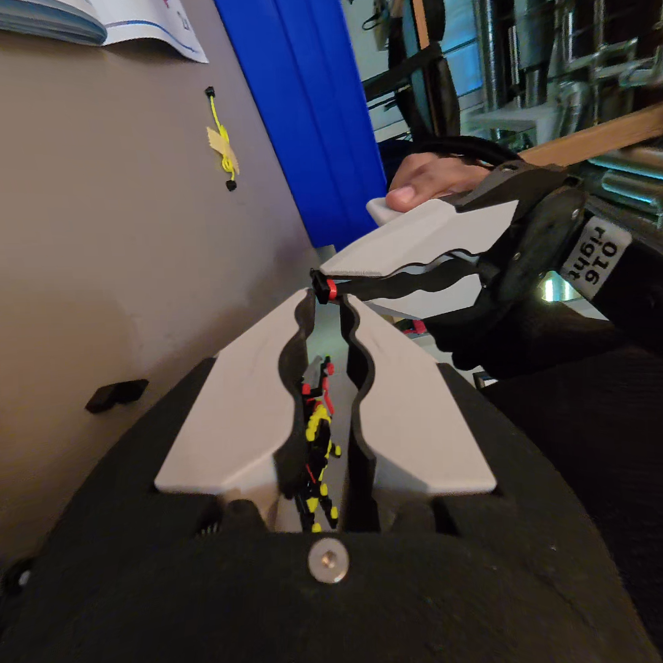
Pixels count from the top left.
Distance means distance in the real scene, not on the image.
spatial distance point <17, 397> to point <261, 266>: 17.9cm
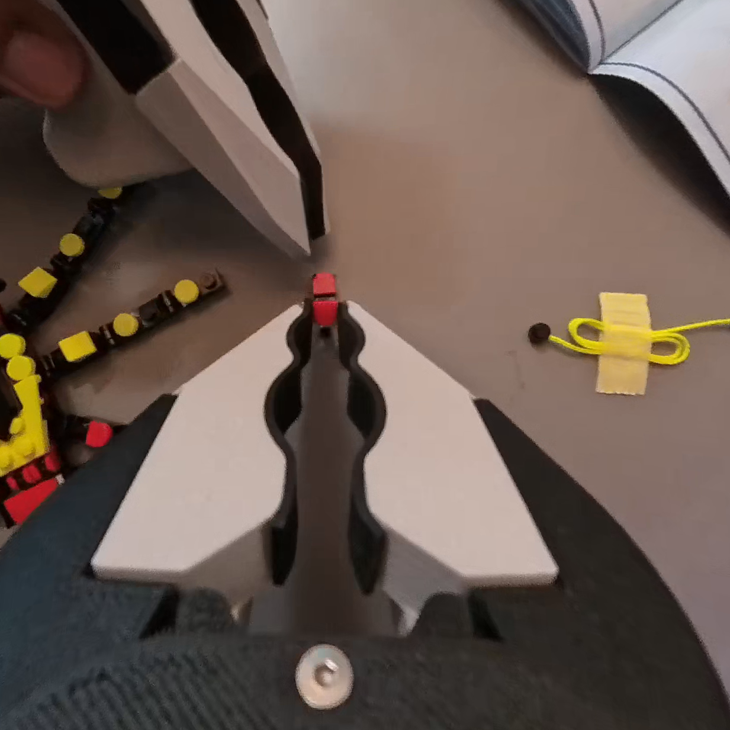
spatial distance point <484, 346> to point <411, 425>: 8.8cm
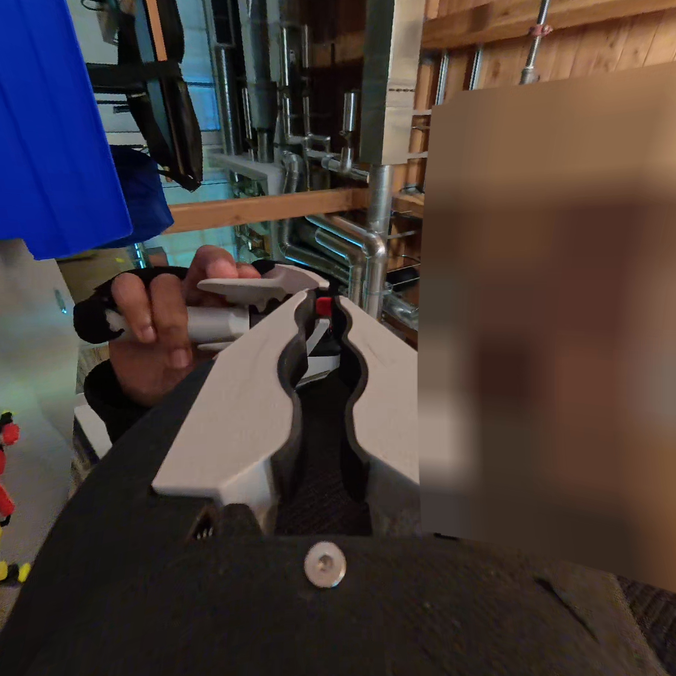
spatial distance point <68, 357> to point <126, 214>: 21.6cm
